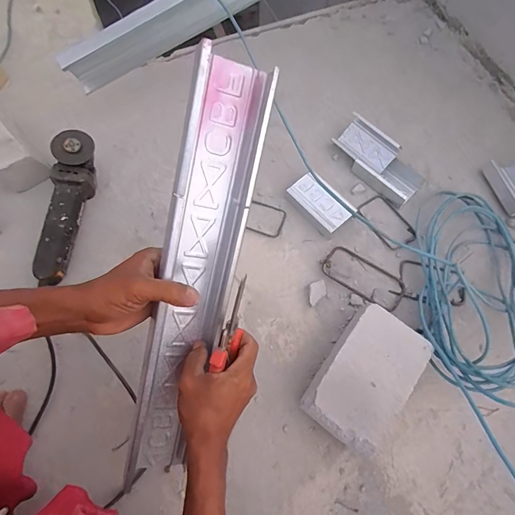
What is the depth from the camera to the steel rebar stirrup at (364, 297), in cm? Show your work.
Edge pixels: (325, 257), (401, 300)
Physical span parallel to the image plane ≈ 16.4 cm
Apparent span = √((401 - 325)² + (300 - 257)²) = 87 px
Focal length ≈ 350 px
Distance from the camera = focal length × physical span / apparent span = 350 × 16.4 / 87 = 66.0 cm
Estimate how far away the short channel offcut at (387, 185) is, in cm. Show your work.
Edge pixels: (356, 159), (409, 200)
Physical span parallel to the image plane ≈ 14.0 cm
Apparent span = √((409 - 356)² + (200 - 159)²) = 67 px
Distance from the camera = focal length × physical span / apparent span = 350 × 14.0 / 67 = 73.1 cm
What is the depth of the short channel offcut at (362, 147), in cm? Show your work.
Edge pixels: (345, 128), (391, 162)
Physical span parallel to the image plane ≈ 12.2 cm
Apparent span = √((391 - 345)² + (162 - 128)²) = 57 px
Distance from the camera = focal length × physical span / apparent span = 350 × 12.2 / 57 = 74.9 cm
